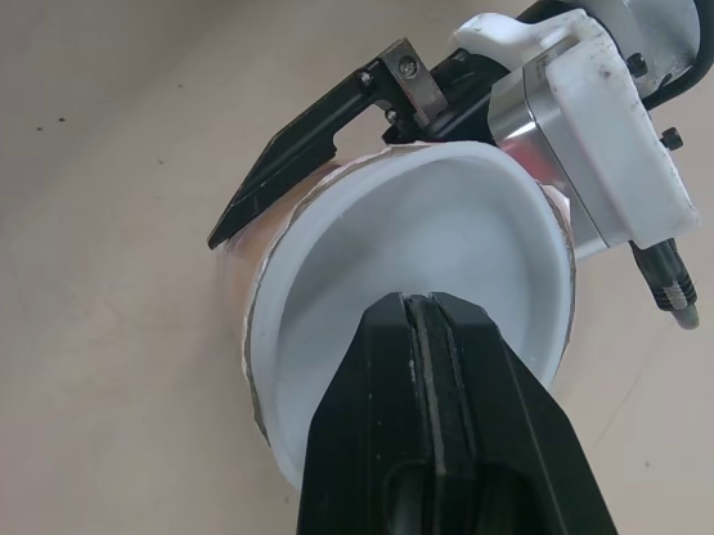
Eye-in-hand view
[request] Can you measure the lid at (413, 232) to pixel (313, 37)?
[reply] Estimated: 15.6 centimetres.
[request] Can you measure pixel (625, 108) to pixel (552, 434)?
[reply] Estimated: 6.9 centimetres.
[request] Can you measure pixel (575, 46) to pixel (453, 356)?
[reply] Estimated: 7.1 centimetres.
[request] Can you measure pixel (565, 453) to pixel (49, 109)?
[reply] Estimated: 22.2 centimetres.
[request] Which is farther from the spot the photo was taken from, pixel (49, 109) or the lid at (413, 232)?
[reply] Pixel (49, 109) lies farther out.
[request] What's the z-distance of pixel (313, 37) from the camera?
[reply] It's roughly 22.6 centimetres from the lens.
[request] Estimate the camera's range to pixel (552, 434).
[reply] The camera is 6.2 centimetres from pixel (552, 434).
[request] What depth does the camera see pixel (575, 46) at?
[reply] Close to 9.9 centimetres.
